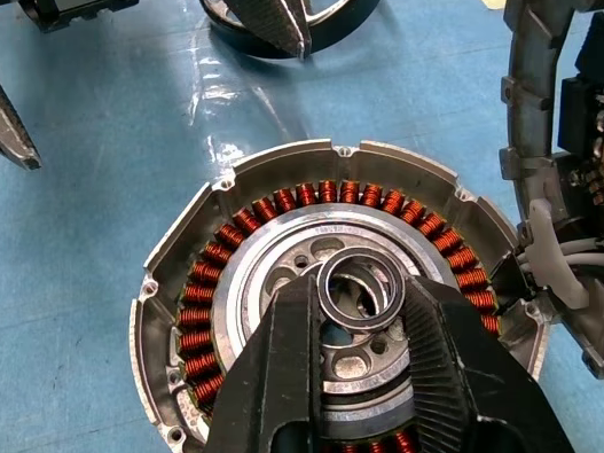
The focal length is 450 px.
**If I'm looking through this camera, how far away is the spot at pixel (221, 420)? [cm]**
Approximately 6.1cm.

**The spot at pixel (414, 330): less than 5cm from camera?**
No.

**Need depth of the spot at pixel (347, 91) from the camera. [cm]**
Approximately 19.1cm.

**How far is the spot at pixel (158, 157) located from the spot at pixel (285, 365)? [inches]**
Approximately 5.2in.

